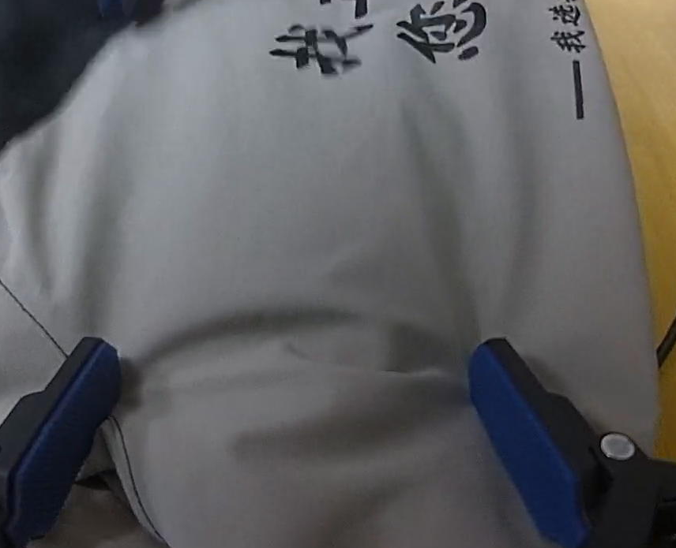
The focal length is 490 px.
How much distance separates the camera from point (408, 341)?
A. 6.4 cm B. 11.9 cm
B
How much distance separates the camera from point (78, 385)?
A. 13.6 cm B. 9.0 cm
B
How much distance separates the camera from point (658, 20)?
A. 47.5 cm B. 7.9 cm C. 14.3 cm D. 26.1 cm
D
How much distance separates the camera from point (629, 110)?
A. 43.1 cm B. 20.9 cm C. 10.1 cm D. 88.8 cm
B
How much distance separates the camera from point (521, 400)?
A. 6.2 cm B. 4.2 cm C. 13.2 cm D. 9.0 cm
D
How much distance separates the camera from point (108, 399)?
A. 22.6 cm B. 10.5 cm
B
